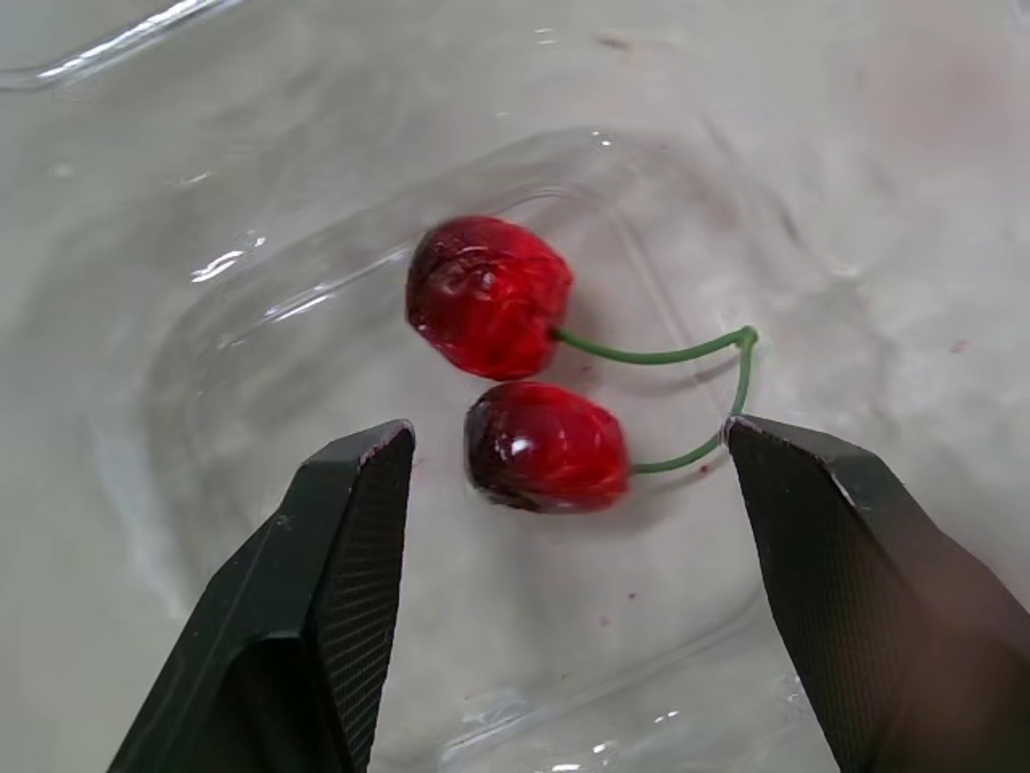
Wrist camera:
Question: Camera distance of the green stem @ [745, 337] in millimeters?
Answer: 135 millimetres

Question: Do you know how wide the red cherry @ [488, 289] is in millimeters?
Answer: 31 millimetres

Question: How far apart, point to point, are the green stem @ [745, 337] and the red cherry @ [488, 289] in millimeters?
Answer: 57 millimetres

